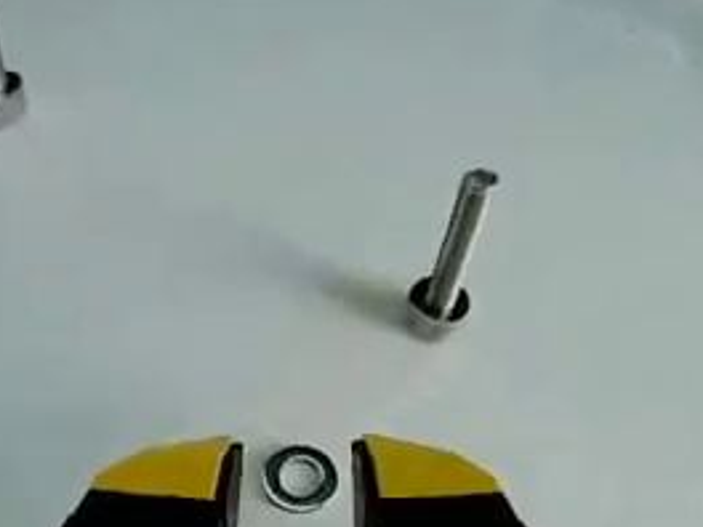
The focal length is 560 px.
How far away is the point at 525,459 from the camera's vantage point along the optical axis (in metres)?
0.152

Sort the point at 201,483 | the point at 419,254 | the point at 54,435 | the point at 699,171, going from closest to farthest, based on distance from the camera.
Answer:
the point at 201,483 < the point at 54,435 < the point at 419,254 < the point at 699,171

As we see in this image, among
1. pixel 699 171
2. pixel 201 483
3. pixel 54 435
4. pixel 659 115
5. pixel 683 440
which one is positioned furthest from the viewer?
pixel 659 115

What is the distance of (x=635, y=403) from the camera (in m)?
0.169

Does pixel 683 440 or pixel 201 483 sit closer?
pixel 201 483

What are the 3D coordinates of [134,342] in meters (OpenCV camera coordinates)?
(-0.065, 0.025, 0.162)

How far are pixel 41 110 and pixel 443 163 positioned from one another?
0.196m

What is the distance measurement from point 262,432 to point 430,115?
7.29 inches

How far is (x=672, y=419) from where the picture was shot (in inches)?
6.50

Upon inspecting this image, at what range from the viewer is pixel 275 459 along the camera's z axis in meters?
0.143

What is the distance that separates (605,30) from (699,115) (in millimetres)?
128

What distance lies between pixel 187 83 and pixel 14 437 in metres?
0.200

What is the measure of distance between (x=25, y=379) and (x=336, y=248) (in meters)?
0.115

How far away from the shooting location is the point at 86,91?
0.256 m

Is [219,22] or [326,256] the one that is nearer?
[326,256]

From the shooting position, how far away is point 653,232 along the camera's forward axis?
0.232 m

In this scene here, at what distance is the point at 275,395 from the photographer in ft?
0.518

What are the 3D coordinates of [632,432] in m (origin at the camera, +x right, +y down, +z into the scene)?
(0.091, 0.056, 0.161)

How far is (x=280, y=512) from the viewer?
0.439ft

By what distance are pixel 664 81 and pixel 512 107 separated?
0.550ft

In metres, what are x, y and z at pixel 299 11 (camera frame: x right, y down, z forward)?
(-0.032, -0.169, 0.353)

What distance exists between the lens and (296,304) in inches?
7.16

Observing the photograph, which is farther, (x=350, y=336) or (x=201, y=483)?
(x=350, y=336)
